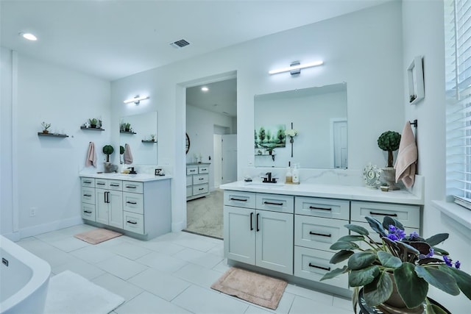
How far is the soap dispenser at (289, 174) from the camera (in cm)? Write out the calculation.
Opposite edges: (289, 166), (288, 183)
Real size ≈ 20.2 cm
Size in the image = √((289 − 288)² + (183 − 166)²) = 17 px
Focal length ≈ 210 px
Depth = focal length × real size ÷ size in the image = 210 × 20.2 ÷ 17 = 249.5 cm
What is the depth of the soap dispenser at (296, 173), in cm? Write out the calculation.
Opposite edges: (296, 163), (295, 183)
Real size ≈ 23.6 cm
Size in the image = √((296 − 295)² + (183 − 163)²) = 20 px
Depth = focal length × real size ÷ size in the image = 210 × 23.6 ÷ 20 = 247.8 cm
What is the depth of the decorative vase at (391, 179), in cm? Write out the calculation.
Opposite edges: (387, 166), (392, 190)
Real size ≈ 22.1 cm
Size in the image = √((392 − 387)² + (190 − 166)²) = 25 px
Depth = focal length × real size ÷ size in the image = 210 × 22.1 ÷ 25 = 185.6 cm
